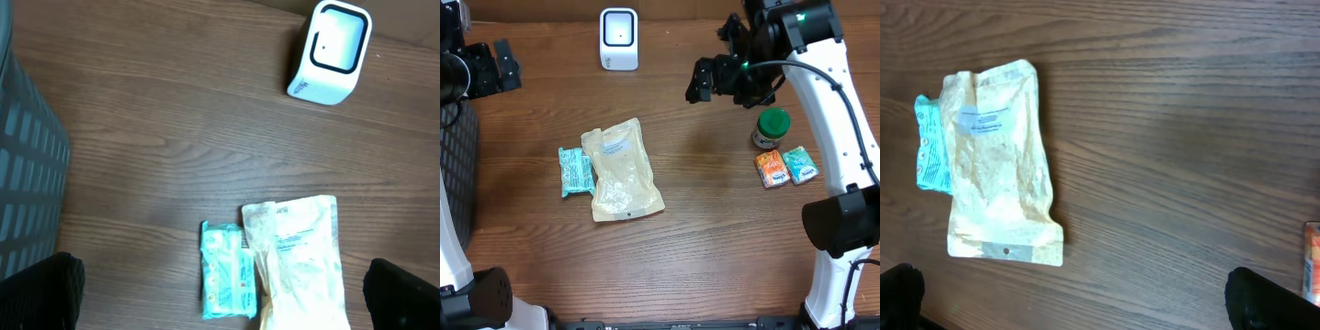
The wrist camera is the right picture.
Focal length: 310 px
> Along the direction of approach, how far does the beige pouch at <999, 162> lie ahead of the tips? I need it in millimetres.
The beige pouch at <999, 162>: 236 mm.
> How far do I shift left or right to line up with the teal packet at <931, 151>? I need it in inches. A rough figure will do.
Just about 8 in left.
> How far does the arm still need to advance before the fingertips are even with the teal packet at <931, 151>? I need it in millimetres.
Looks like 296 mm.
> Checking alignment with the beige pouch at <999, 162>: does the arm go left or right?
Left, that's it.
